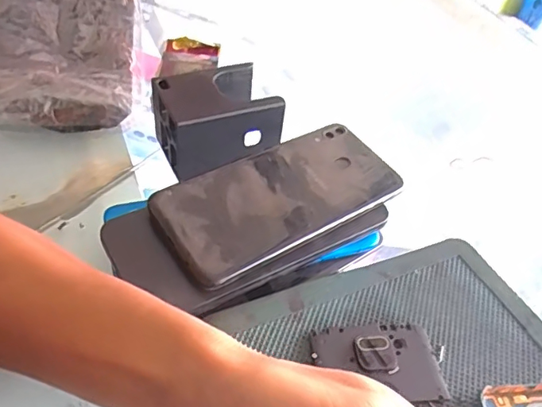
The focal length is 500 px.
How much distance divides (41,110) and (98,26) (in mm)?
148

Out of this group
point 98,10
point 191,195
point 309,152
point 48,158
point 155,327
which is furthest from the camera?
point 98,10

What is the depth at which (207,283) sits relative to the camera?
0.264m

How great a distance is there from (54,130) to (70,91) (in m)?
0.032

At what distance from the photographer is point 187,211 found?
11.40 inches

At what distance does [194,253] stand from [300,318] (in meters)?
0.072

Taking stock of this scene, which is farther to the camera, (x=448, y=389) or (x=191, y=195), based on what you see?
(x=191, y=195)

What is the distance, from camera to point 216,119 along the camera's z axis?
33.4cm

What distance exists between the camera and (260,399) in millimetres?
167

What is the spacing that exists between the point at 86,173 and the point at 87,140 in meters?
0.037

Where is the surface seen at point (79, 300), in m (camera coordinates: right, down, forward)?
(-0.084, 0.043, 0.221)

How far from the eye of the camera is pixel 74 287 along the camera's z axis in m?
0.225

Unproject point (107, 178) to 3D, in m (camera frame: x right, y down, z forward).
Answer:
(-0.116, -0.018, 0.357)

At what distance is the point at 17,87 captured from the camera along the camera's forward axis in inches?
14.70

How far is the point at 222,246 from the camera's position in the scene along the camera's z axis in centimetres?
27.2

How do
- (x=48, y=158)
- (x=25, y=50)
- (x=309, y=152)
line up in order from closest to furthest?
(x=309, y=152) → (x=48, y=158) → (x=25, y=50)

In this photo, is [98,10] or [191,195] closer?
[191,195]

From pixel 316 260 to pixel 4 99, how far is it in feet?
0.824

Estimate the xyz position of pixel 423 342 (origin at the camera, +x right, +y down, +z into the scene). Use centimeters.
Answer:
(8.6, 7.8, 28.2)

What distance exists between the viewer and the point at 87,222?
1.082 ft

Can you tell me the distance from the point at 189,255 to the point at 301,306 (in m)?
0.072

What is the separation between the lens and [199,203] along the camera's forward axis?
29.3 cm

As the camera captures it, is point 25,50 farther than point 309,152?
Yes
